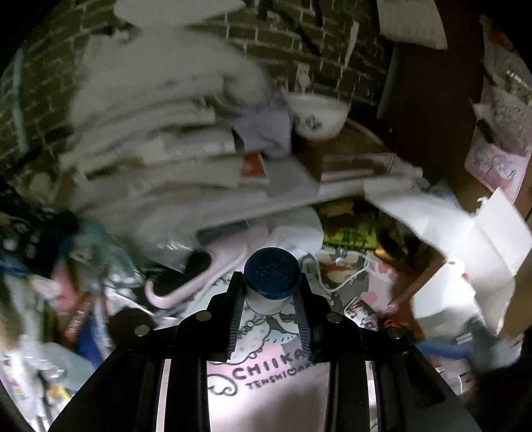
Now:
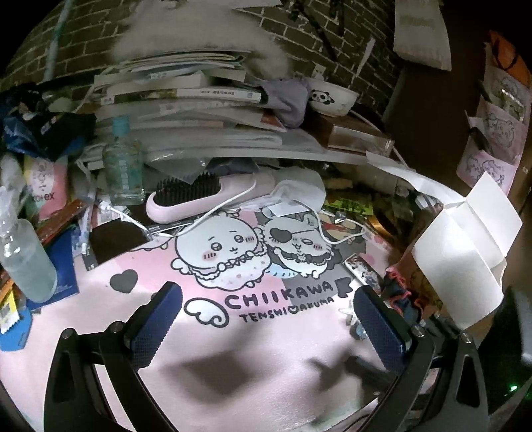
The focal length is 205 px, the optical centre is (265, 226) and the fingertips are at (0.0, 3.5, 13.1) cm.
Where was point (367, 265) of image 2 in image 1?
[368, 307]
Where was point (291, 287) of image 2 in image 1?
[290, 351]
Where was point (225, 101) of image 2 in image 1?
[197, 159]
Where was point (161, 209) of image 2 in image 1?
[161, 299]
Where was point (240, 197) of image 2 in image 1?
[233, 264]
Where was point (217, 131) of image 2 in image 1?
[196, 202]
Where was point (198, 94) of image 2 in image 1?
[167, 158]
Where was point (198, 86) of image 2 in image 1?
[164, 149]
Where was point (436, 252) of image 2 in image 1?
[435, 305]
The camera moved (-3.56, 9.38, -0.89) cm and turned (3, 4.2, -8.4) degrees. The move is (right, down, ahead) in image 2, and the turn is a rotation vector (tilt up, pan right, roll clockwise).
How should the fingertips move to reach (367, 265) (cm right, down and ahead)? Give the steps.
Match in image 1: (368, 307)
Lens distortion: too large to triangulate
Estimated depth ~ 26.0 cm
Right of the camera ~ 14.4 cm
Down from the camera ~ 5.4 cm
From the fingertips = (right, down, depth) - fingertips = (14.4, 5.4, 26.0) - (0.0, 3.5, 13.1) = (14.4, 1.9, 12.9) cm
Between the fingers? no
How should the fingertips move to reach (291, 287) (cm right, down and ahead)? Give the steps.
Match in image 1: (290, 351)
Lens distortion: too large to triangulate
Estimated depth ~ 20.8 cm
Right of the camera ~ 2.7 cm
Down from the camera ~ 6.4 cm
From the fingertips = (right, down, depth) - fingertips = (2.7, 6.4, 20.8) - (0.0, 3.5, 13.1) = (2.7, 2.9, 7.7) cm
Between the fingers? no
